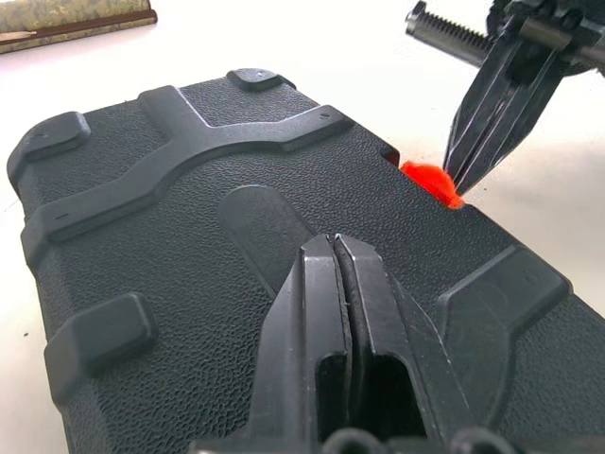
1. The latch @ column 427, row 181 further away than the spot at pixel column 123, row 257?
Yes
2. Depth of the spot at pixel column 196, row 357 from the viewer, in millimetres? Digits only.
91
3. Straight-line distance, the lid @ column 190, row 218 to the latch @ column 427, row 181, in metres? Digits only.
0.083
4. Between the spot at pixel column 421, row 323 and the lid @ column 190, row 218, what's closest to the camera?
spot at pixel column 421, row 323
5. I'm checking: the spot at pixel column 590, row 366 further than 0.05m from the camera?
Yes
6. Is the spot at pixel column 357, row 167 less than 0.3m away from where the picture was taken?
Yes
